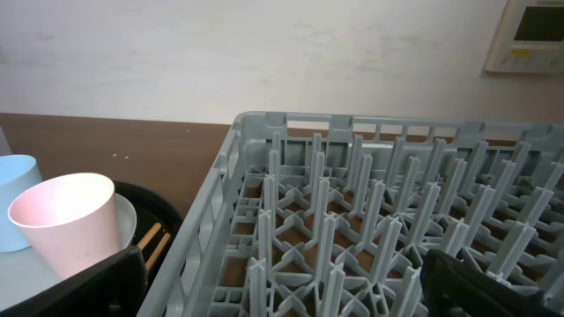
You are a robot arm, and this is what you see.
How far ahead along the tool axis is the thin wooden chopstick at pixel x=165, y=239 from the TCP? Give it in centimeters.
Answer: 18.1 centimeters
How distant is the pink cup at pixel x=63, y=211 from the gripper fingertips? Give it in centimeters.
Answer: 28.0 centimeters
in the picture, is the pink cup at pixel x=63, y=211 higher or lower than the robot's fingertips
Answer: Higher
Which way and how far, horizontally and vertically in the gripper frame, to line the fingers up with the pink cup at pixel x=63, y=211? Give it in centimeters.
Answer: 21.2 centimeters to the left, 9.2 centimeters down
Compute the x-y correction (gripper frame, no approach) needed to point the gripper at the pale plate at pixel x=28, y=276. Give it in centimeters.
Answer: 24.8 centimeters to the left, 15.2 centimeters down
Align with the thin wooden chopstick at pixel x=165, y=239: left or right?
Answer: Left
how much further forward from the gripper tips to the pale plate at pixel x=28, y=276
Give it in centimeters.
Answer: 13.1 centimeters
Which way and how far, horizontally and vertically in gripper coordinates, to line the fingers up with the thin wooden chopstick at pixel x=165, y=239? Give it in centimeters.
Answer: 13.0 centimeters to the left, 14.5 centimeters down
